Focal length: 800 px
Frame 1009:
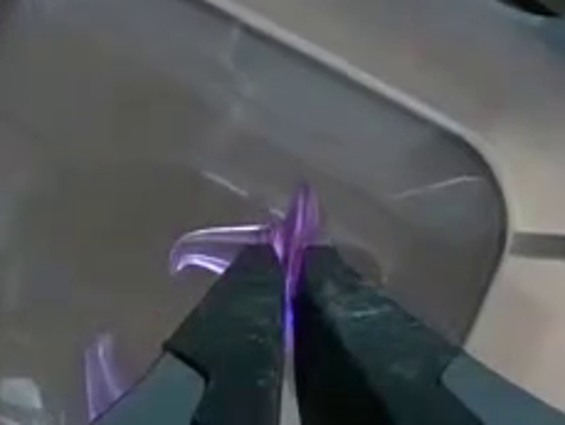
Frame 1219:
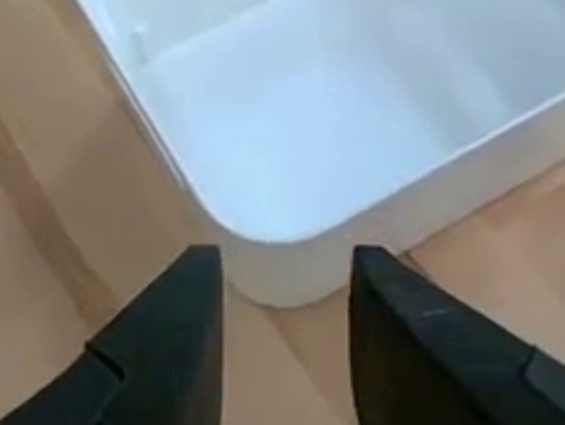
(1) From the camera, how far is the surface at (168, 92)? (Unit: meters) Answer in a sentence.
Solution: The camera sees the surface at (168, 92) at a depth of 0.320 meters.
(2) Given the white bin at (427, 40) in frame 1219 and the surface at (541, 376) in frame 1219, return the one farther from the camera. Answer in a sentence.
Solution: In terms of distance to the camera, between the white bin at (427, 40) in frame 1219 and the surface at (541, 376) in frame 1219 the larger belongs to the white bin at (427, 40) in frame 1219.
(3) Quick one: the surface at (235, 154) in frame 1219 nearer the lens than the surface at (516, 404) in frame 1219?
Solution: Nope.
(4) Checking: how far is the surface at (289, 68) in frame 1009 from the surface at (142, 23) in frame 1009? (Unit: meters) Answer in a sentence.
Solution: The vector from the surface at (289, 68) in frame 1009 to the surface at (142, 23) in frame 1009 has a length of 0.032 meters.
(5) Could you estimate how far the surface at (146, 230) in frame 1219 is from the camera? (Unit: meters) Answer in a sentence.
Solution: Measured from the camera, the surface at (146, 230) in frame 1219 is 0.298 meters away.
